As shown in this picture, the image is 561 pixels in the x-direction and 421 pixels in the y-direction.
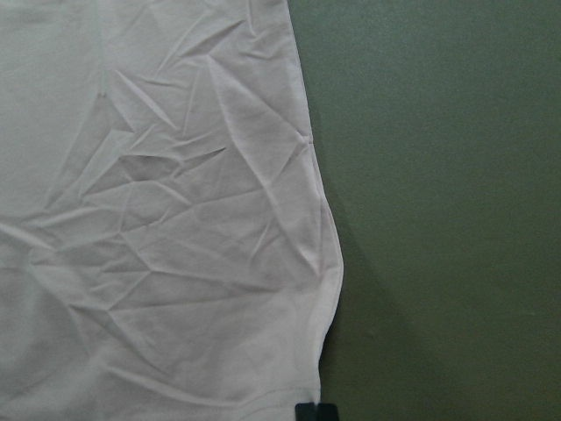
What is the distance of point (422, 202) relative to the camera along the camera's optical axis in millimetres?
204

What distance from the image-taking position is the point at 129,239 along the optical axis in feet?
0.727

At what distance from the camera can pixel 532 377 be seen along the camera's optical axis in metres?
0.187

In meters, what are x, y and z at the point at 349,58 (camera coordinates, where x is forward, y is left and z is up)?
(0.220, -0.037, 0.082)

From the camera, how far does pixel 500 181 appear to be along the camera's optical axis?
20.0cm

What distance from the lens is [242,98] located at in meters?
0.224

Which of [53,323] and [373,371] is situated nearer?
[373,371]

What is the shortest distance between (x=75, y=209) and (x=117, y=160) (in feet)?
0.117

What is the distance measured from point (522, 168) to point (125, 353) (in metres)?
0.223

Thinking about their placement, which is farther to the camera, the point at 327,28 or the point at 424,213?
the point at 327,28

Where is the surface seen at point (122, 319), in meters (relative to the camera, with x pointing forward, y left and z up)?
(0.216, 0.085, -0.059)

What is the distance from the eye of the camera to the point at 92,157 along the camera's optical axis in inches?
9.07

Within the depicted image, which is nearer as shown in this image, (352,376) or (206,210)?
(352,376)

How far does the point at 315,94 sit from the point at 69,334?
0.185m

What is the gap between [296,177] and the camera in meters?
0.214

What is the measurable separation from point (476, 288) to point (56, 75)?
0.260m

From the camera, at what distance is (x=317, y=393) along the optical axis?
0.192 meters
